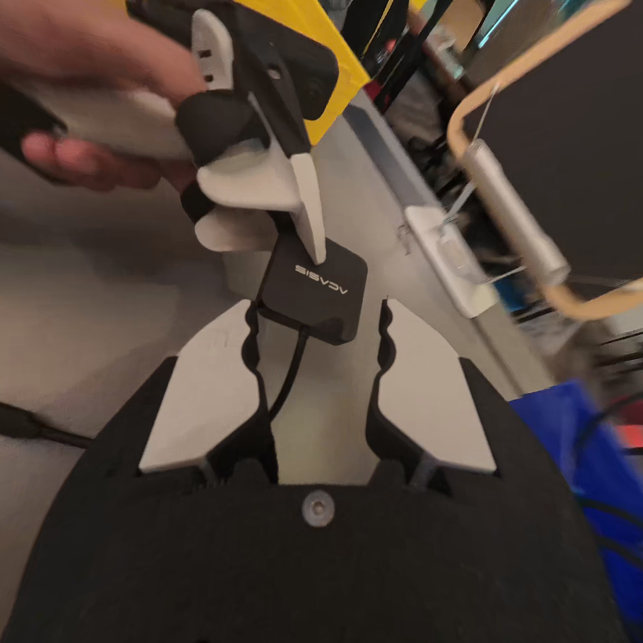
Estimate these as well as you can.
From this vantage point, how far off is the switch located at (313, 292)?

About 15.0 cm

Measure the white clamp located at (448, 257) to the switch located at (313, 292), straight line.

About 41.8 cm

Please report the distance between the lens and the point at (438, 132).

About 395.5 cm

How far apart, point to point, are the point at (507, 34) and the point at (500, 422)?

About 636.8 cm

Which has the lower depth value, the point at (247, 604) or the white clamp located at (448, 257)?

The point at (247, 604)

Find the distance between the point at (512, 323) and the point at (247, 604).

About 64.8 cm

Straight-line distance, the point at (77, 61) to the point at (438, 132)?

About 502.6 cm

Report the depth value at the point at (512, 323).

About 54.8 cm

